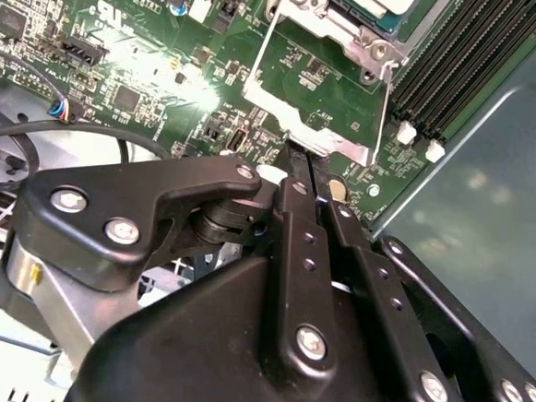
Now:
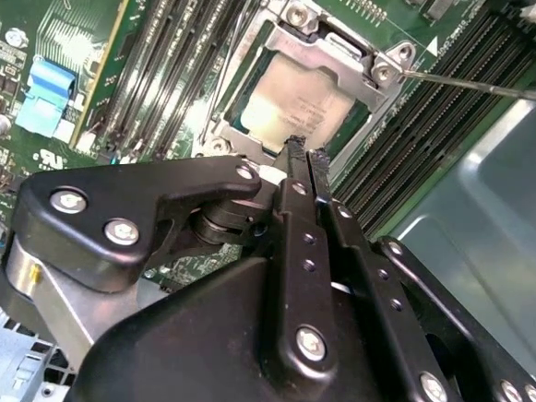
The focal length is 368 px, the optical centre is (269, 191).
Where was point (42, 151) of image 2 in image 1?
[100, 3]
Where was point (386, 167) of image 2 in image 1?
[477, 28]
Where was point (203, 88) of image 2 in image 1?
out of view
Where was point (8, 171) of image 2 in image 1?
[60, 30]
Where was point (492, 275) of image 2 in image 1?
out of view
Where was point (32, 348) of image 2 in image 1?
hidden
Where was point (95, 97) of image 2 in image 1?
out of view
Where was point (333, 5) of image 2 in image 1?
out of view
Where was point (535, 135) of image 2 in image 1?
out of view
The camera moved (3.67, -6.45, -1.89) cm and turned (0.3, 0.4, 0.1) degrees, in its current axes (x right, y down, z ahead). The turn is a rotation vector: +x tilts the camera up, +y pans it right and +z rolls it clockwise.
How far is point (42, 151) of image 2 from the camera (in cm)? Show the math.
In image 1: (100, 3)
Lens distortion: small
With the camera's turn undone = (100, 3) rotated by (-0.3, -0.4, -0.1) degrees = (97, 5)
Parallax in y = 5 - 151 = -146 px
Pixels from centre = 5 - 191 = -186 px
Depth = (focal length * move down - pixels from centre * move ahead) / parallax = (368 * (-6.45) - (-186) * (-1.89)) / (-146) = (-2373.6 - 351.54) / (-146) = -2725.14 / (-146) = 18.7 cm
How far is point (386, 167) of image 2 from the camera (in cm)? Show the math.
In image 1: (477, 28)
Lens distortion: small
With the camera's turn undone = (477, 28) rotated by (-0.3, -0.4, -0.1) degrees = (473, 31)
Parallax in y = 31 - 167 = -136 px
Pixels from centre = 31 - 191 = -160 px
Depth = (focal length * move down - pixels from centre * move ahead) / parallax = (368 * (-6.45) - (-160) * (-1.89)) / (-136) = (-2373.6 - 302.4) / (-136) = -2676 / (-136) = 19.7 cm
